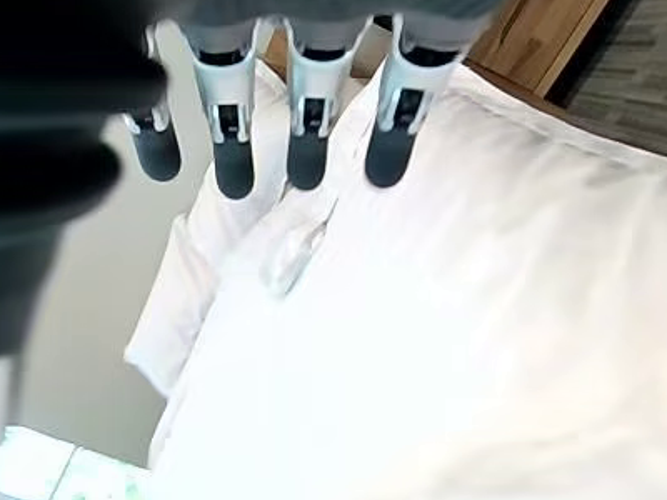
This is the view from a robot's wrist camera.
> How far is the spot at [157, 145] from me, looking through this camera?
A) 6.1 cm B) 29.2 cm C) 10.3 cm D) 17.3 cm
D
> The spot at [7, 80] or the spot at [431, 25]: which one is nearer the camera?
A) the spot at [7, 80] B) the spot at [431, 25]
A
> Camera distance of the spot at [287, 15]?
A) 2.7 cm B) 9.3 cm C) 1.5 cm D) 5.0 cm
B
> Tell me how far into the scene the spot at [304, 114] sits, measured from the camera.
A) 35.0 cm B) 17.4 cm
B
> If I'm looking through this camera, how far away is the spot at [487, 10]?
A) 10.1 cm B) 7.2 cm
A
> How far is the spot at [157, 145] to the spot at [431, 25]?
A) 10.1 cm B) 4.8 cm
A
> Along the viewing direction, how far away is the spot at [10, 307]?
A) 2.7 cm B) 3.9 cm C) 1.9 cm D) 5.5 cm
D
